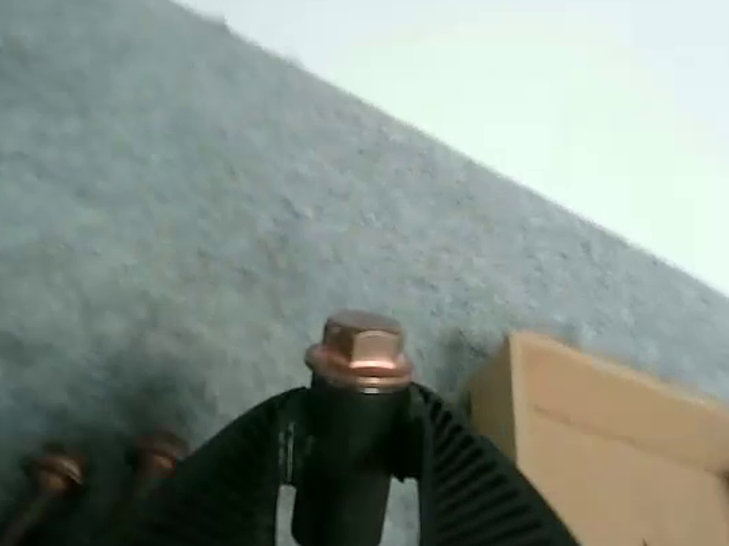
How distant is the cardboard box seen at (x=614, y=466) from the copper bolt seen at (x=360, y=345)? 20.0 centimeters
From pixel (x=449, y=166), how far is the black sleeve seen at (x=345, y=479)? 32.8 centimeters
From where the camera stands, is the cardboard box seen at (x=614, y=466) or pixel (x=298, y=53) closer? The cardboard box seen at (x=614, y=466)
